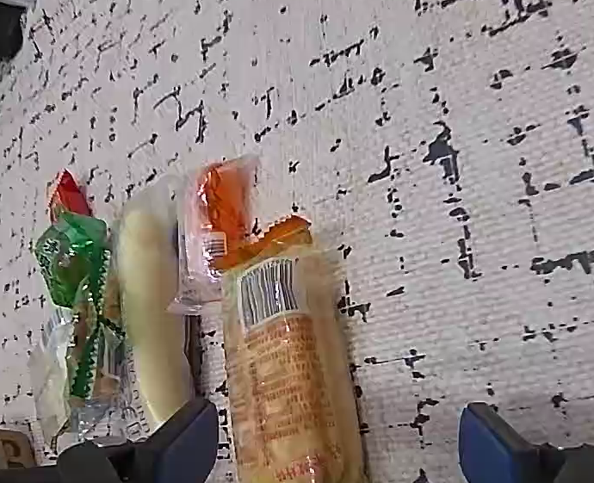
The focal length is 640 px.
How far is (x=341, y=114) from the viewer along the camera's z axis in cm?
22.7

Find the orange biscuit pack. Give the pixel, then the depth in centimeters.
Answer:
[293,370], 18.4 centimeters

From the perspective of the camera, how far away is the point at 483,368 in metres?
0.17

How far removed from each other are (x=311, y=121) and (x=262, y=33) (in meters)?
0.06

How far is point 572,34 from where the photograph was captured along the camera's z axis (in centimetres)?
17.3

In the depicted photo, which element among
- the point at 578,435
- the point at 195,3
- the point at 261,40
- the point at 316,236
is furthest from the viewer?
the point at 195,3

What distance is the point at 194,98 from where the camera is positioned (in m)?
0.30

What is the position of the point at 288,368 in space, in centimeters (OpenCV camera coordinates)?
(-0.3, 3.7, 18.5)

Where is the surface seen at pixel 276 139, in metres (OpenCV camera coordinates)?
(-0.008, -0.040, 0.249)

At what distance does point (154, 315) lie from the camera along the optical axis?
0.25 metres

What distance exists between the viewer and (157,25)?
353mm

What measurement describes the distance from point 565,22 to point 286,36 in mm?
122

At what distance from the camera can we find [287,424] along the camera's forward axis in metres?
0.18

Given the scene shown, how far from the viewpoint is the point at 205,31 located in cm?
31.2

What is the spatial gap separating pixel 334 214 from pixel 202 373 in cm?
8.9

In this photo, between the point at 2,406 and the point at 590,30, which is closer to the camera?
the point at 590,30

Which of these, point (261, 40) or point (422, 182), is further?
point (261, 40)

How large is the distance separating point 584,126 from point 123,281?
182mm
